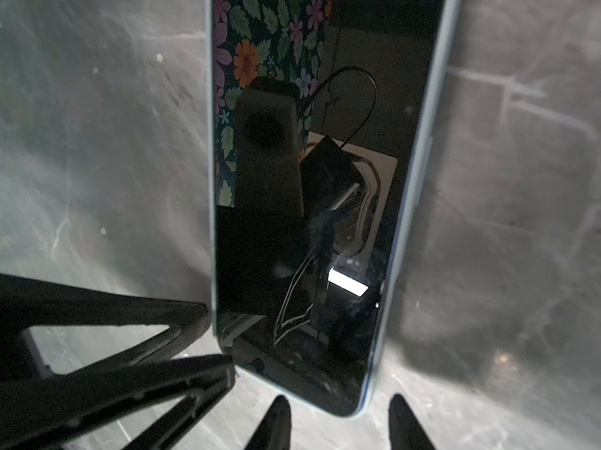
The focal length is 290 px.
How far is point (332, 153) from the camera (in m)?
0.093
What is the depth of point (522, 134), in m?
0.075
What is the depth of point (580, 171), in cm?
7.3
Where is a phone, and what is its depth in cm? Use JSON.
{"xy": [327, 73], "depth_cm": 8.8}
